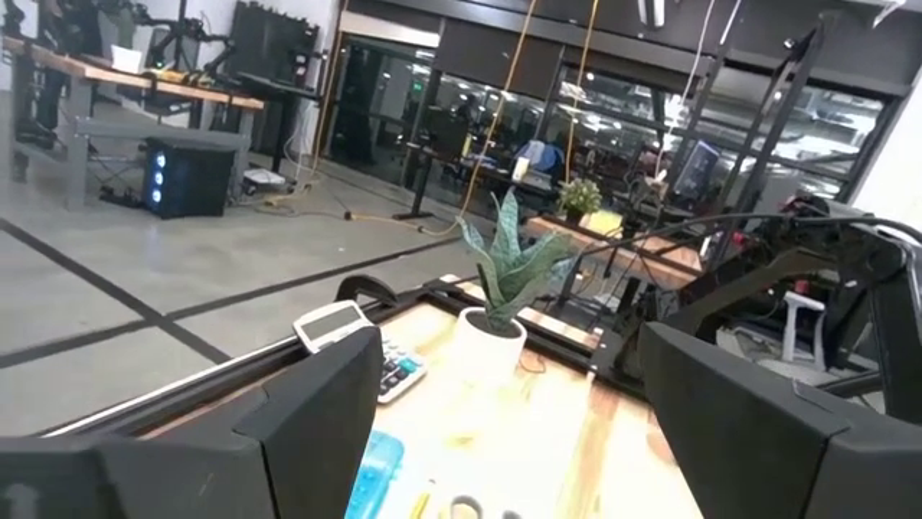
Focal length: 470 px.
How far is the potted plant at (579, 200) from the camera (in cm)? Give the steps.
True span ≈ 19.7 cm
Edge pixels: (563, 208), (598, 191)
Apparent span = √((598 − 563)² + (208 − 191)²) = 39 px
Depth = focal length × true span ÷ apparent span = 470 × 19.7 ÷ 39 = 237.4 cm
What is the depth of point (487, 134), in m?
4.640
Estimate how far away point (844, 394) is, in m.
0.641
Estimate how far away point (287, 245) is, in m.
3.619
